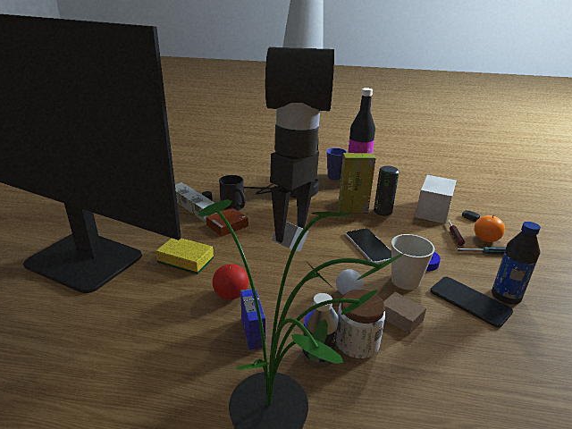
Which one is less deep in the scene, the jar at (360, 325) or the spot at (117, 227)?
The jar at (360, 325).
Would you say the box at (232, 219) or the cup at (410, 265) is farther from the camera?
The box.
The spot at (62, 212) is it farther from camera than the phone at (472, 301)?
Yes.
